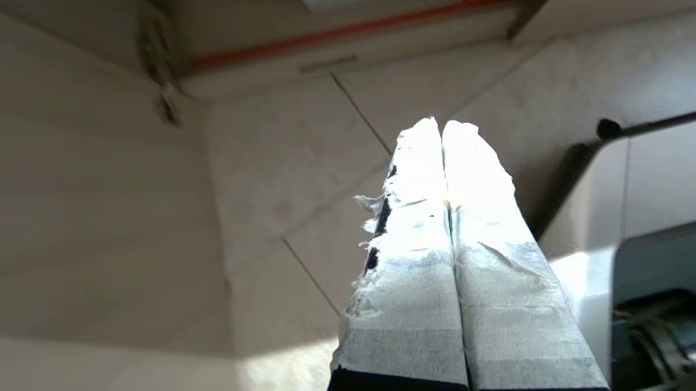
**Question:** Let me check the distance from the spot at pixel (505, 239) to the spot at pixel (49, 40). (Unit: mm) Roughly is fine.
**Answer:** Somewhere around 390 millimetres.

**Question:** Which is farther from the spot the photo was taken from, the spot at pixel (387, 136) or the spot at pixel (565, 373)?
**Answer:** Farther: the spot at pixel (387, 136)

**Question:** Guess how far the spot at pixel (26, 134) is from the lens. (Unit: mm) Roughly is fine.
**Answer:** Somewhere near 342 millimetres.

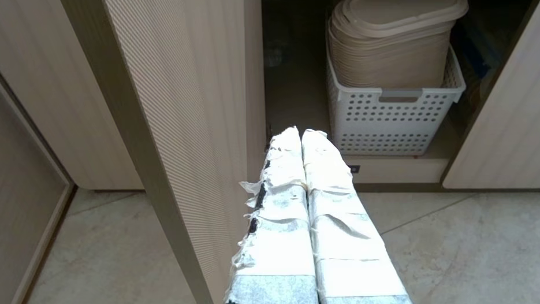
**Question:** Let me check the distance from the spot at pixel (79, 194) to the spot at pixel (431, 112). (Unit: mm) Roughly is fine.
**Answer:** Somewhere around 835 millimetres.

**Question:** Which is farther from the spot the photo was taken from, the spot at pixel (79, 194) or the spot at pixel (431, 112)?
**Answer:** Farther: the spot at pixel (79, 194)

**Question:** Guess how far the spot at pixel (107, 173) is from the lens. (Unit: mm) Roughly is fine.
**Answer:** Somewhere near 858 millimetres.

